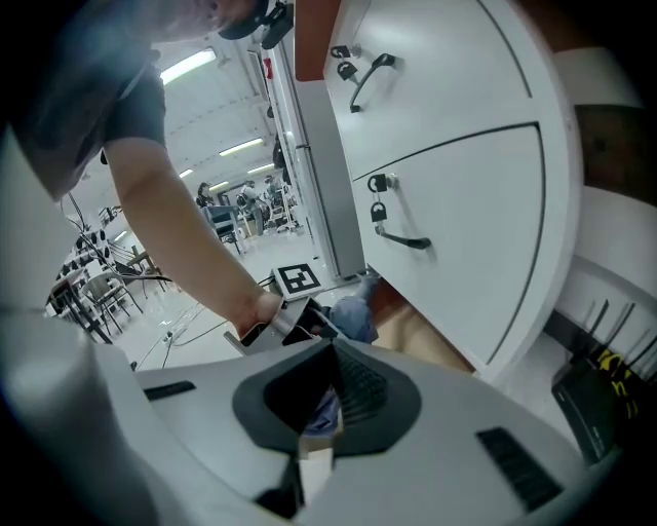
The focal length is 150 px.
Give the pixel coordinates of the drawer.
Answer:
(411, 339)

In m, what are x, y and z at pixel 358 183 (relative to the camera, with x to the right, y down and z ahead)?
(0.053, -0.156, 0.276)

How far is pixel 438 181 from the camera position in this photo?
0.11 m

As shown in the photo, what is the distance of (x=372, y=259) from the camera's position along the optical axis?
1.094ft

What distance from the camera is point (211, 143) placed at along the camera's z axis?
2956 millimetres

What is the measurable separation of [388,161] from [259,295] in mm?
253

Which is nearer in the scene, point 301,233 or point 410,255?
point 410,255

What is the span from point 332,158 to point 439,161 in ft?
2.13

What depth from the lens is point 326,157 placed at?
0.61 meters

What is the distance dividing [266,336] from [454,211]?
0.771 feet

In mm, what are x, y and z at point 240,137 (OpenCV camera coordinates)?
(-2566, -3627, 3321)

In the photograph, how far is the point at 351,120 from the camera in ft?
0.69

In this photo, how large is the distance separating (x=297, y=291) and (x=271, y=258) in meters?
1.65

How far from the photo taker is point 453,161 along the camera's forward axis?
0.281 feet

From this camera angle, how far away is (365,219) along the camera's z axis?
30.2 centimetres

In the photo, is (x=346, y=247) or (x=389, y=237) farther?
(x=346, y=247)

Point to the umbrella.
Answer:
(354, 317)

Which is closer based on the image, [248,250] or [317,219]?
[317,219]

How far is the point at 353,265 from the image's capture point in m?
0.82
